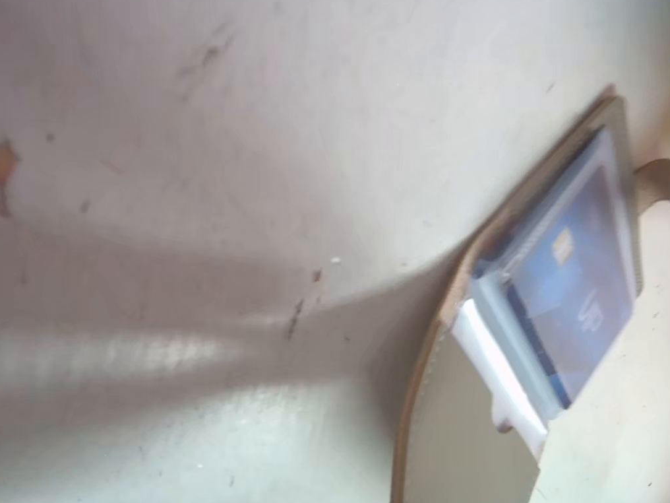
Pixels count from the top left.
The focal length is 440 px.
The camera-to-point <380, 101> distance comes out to four inches.
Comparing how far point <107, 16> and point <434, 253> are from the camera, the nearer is point <107, 16>.
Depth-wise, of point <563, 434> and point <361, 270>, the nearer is point <361, 270>.
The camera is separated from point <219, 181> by four inches.
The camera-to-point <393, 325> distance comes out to five inches.
